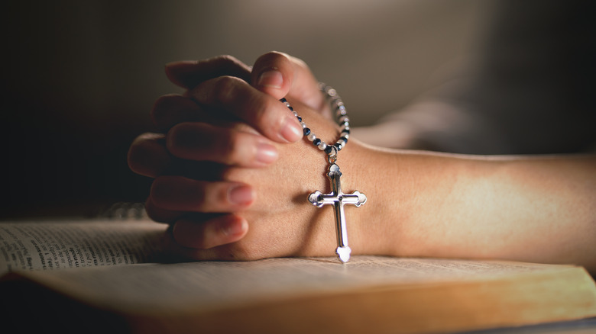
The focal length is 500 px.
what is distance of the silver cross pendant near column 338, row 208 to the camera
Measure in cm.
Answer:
25.7 cm or so.
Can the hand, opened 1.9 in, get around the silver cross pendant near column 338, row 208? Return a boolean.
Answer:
true
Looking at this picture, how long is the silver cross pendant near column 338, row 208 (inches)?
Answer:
My estimate is 2.0 in.
